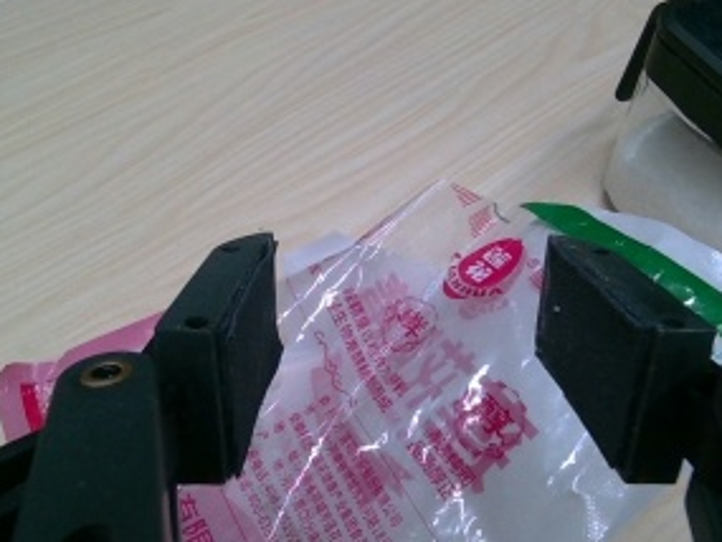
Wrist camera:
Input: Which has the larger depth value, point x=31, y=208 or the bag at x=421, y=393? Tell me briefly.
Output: Ranking point x=31, y=208 and the bag at x=421, y=393 by depth, the farther comes out as point x=31, y=208.
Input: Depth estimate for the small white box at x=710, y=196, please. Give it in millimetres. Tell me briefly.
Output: The camera is separated from the small white box at x=710, y=196 by 196 millimetres.
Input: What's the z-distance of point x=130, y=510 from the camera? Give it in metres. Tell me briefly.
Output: From where the picture was taken, point x=130, y=510 is about 0.05 metres away.
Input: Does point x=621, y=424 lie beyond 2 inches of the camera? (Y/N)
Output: Y
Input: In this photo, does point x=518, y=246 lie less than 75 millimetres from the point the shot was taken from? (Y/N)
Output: N
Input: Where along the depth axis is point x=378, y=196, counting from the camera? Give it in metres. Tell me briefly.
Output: Point x=378, y=196 is at a depth of 0.27 metres.
